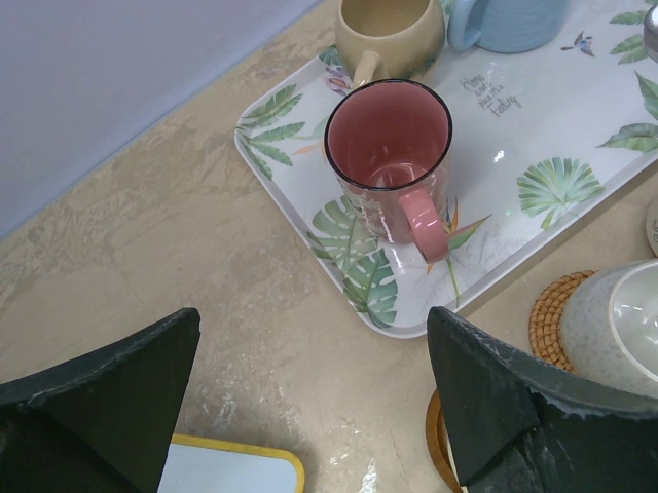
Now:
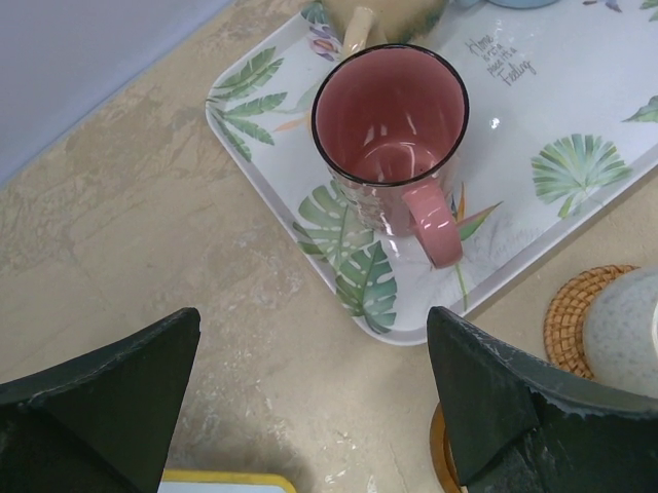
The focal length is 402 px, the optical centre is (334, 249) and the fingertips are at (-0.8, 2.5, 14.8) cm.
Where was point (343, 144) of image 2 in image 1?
[351, 161]
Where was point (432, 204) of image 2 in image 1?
[422, 206]
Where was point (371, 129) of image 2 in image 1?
[375, 150]
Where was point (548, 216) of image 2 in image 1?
[532, 227]
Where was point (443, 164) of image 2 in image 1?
[432, 173]
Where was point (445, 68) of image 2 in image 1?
[434, 98]
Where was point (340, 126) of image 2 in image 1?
[349, 146]
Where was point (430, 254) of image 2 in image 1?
[422, 250]
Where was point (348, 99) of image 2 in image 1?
[355, 123]
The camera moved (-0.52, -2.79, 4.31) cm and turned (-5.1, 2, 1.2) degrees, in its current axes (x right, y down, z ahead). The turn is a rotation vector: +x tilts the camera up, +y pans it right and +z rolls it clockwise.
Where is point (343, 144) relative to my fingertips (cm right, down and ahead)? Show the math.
Same point in image 1: (351, 161)
Lens distortion: small
Corrected for the turn = (351, 161) rotated by (5.1, -2, -1.2) degrees = (335, 123)
Parallax in y = 123 - 144 = -21 px
Pixels from centre = 123 - 249 = -126 px
Depth = (focal length · move down - pixels from centre · move ahead) / parallax = (402 · (-2.79) - (-126) · 4.31) / (-21) = (-1121.58 - (-543.06)) / (-21) = -578.52 / (-21) = 27.5 cm
Right of the camera = (x - centre x) · depth / focal length = (343 - 334) · 27.5 / 402 = 0.6 cm
Down from the camera = (y - centre y) · depth / focal length = (144 - 249) · 27.5 / 402 = -7.2 cm
From the fingertips = (right, down, depth) - fingertips = (0.6, -7.2, 27.5) - (-0.8, 2.5, 14.8) = (1.4, -9.7, 12.7) cm
If I closed now, would that point be between the fingertips? no
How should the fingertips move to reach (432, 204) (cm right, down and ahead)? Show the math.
Same point in image 1: (422, 206)
Lens distortion: small
Corrected for the turn = (422, 206) rotated by (5.1, -2, -1.2) degrees = (407, 168)
Parallax in y = 168 - 204 = -36 px
Pixels from centre = 168 - 249 = -81 px
Depth = (focal length · move down - pixels from centre · move ahead) / parallax = (402 · (-2.79) - (-81) · 4.31) / (-36) = (-1121.58 - (-349.11)) / (-36) = -772.47 / (-36) = 21.5 cm
Right of the camera = (x - centre x) · depth / focal length = (432 - 334) · 21.5 / 402 = 5.2 cm
Down from the camera = (y - centre y) · depth / focal length = (204 - 249) · 21.5 / 402 = -2.4 cm
From the fingertips = (right, down, depth) - fingertips = (5.2, -2.4, 21.5) - (-0.8, 2.5, 14.8) = (6.0, -4.9, 6.7) cm
If I closed now, would that point be between the fingertips? no
